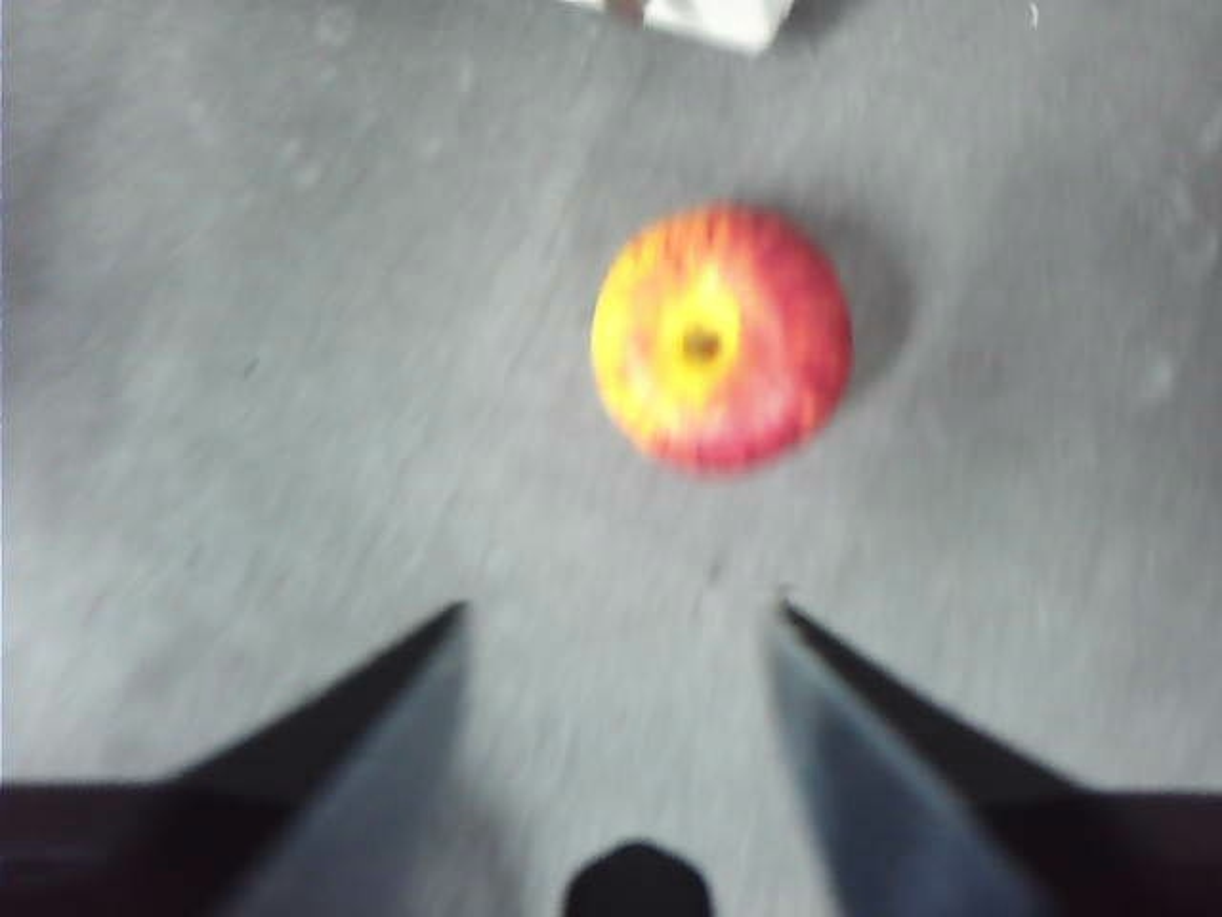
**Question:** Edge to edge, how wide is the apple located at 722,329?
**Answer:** About 70 mm across.

